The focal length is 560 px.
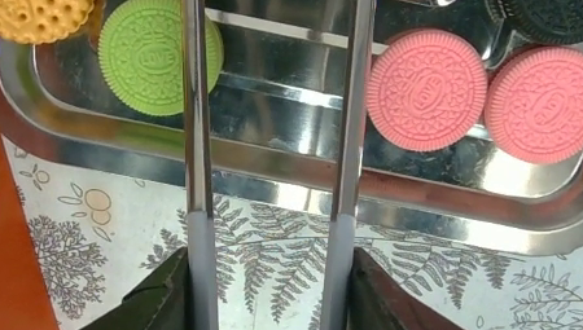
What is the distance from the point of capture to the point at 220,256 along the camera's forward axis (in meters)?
0.242

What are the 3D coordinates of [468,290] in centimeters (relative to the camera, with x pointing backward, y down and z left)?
(-24.6, 5.5, -7.7)

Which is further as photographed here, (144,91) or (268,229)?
(268,229)

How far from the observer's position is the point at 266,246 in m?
0.240

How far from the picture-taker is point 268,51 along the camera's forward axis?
21.5cm

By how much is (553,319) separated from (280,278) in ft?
0.405

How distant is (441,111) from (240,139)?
7.8 cm

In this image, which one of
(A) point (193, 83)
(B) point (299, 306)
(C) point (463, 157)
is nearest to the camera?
(A) point (193, 83)

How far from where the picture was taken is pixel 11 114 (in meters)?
0.214

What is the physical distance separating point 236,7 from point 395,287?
13.6cm

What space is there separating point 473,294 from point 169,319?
7.30 inches

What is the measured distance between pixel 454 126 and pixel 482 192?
3.5 centimetres

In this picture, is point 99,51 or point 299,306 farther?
point 299,306

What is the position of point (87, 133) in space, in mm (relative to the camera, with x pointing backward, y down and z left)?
(-218, -12, 80)

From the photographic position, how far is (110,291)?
0.815 ft

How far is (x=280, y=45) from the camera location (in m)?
0.214

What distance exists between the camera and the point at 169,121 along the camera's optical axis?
0.222m

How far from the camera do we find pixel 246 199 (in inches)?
9.21

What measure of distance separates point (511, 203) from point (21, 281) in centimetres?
20.5

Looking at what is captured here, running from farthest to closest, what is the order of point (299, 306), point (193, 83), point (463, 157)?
point (299, 306), point (463, 157), point (193, 83)

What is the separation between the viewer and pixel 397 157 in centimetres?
22.7

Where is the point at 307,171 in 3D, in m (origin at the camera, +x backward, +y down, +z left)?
(-0.228, 0.003, -0.006)

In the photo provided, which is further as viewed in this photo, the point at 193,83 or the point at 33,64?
the point at 33,64
